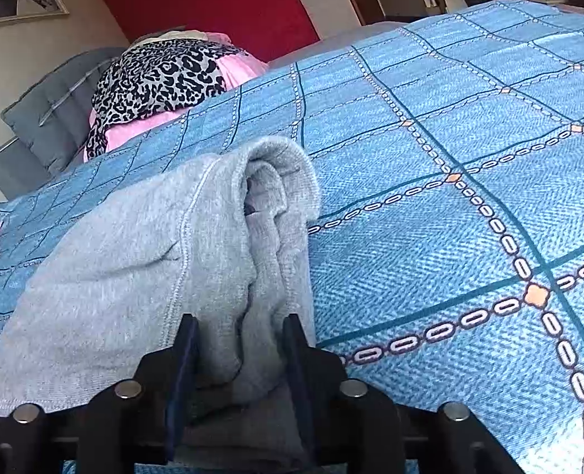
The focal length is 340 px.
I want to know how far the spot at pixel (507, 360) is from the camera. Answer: Somewhere near 11.0 cm.
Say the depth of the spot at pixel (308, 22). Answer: Approximately 303.8 cm.
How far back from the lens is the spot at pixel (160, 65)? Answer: The camera is 105.9 cm from the spot at pixel (160, 65).
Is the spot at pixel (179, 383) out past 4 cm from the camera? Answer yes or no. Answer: yes
